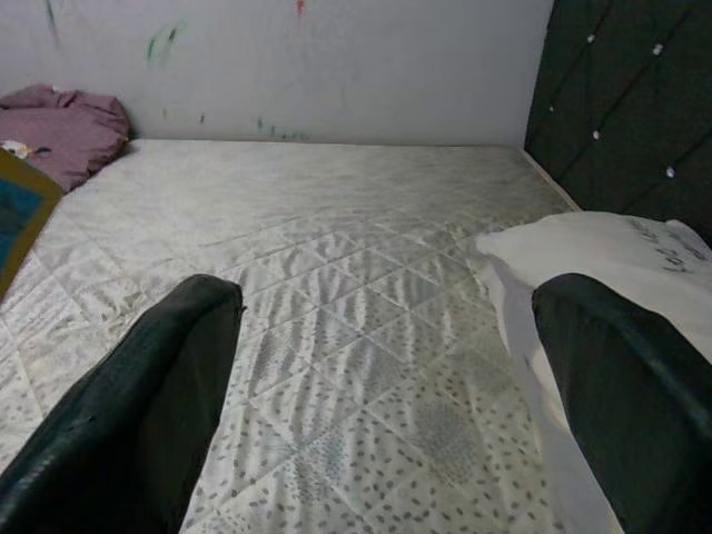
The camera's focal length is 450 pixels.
The surface at <85, 261> from the surface at <169, 283>, distance, in cm?
Answer:
roughly 19.1 centimetres
The surface at <640, 158> from the surface at <147, 416>, distance, in cm?
Answer:
roughly 95.5 centimetres
The surface at <32, 454> from the surface at <253, 455>, distance, in cm?
Answer:
roughly 48.2 centimetres
